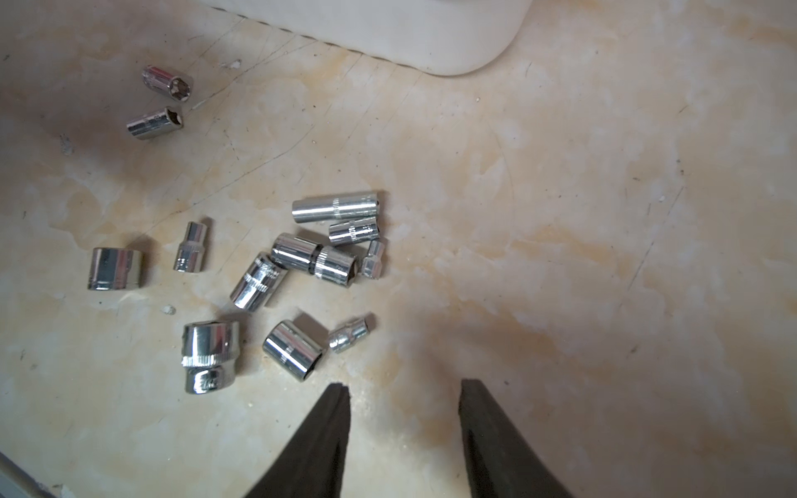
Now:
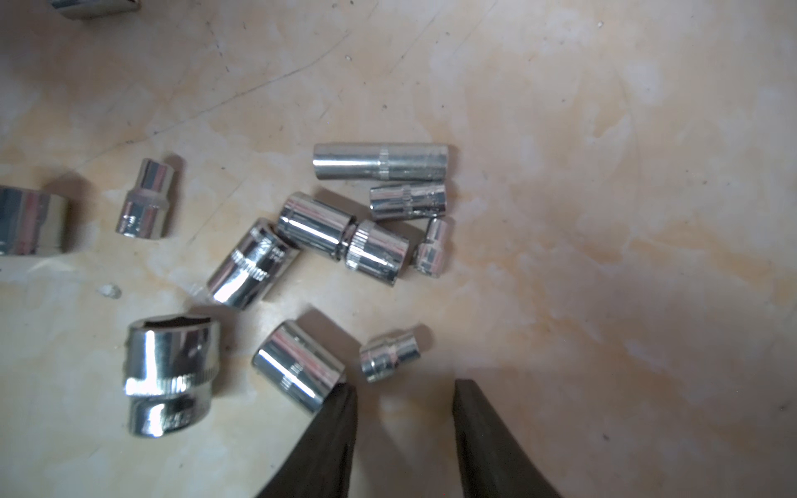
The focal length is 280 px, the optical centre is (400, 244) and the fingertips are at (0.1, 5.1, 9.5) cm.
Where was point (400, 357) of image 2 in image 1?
[355, 335]
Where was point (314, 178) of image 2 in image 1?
[294, 223]
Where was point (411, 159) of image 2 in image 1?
[353, 204]
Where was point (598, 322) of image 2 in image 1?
[493, 301]
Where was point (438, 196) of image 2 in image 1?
[371, 226]
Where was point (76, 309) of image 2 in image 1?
[147, 324]
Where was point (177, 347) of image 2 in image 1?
[212, 335]
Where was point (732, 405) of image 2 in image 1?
[596, 352]
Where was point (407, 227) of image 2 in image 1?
[357, 248]
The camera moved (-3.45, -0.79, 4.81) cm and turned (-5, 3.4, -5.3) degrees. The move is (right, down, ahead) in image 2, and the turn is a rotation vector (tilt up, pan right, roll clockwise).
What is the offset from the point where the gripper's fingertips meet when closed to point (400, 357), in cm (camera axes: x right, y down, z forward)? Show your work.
Same point in image 1: (355, 335)
Lens distortion: small
Corrected for the turn = (355, 335) rotated by (5, -3.4, 5.3) degrees = (332, 304)
Shift in x = 332 − 400 = -68 px
Pixels from centre = 332 − 400 = -68 px
Depth = (focal length × move right − pixels from centre × move ahead) / shift = (280 × (-3.45) − (-68) × 4.81) / (-68) = (-966 − (-327.08)) / (-68) = -638.92 / (-68) = 9.4 cm
Right of the camera ≈ 0.0 cm
Down from the camera ≈ 3.5 cm
From the fingertips = (right, down, depth) − fingertips = (0.0, 3.5, 9.4) − (0.1, 5.1, 9.5) = (-0.1, -1.6, -0.1) cm
Would the fingertips close on that exact spot? maybe
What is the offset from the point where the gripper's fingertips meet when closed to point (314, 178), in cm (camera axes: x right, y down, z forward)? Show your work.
Same point in image 1: (294, 223)
Lens distortion: small
Corrected for the turn = (294, 223) rotated by (5, -3.4, 5.3) degrees = (277, 186)
Shift in x = 277 − 314 = -37 px
Pixels from centre = 277 − 400 = -123 px
Depth = (focal length × move right − pixels from centre × move ahead) / shift = (280 × (-3.45) − (-123) × 4.81) / (-37) = (-966 − (-591.63)) / (-37) = -374.37 / (-37) = 10.1 cm
Right of the camera ≈ -3.1 cm
Down from the camera ≈ -2.2 cm
From the fingertips = (right, down, depth) − fingertips = (-3.1, -2.2, 10.1) − (0.1, 5.1, 9.5) = (-3.2, -7.3, 0.6) cm
Would the fingertips close on that exact spot? no
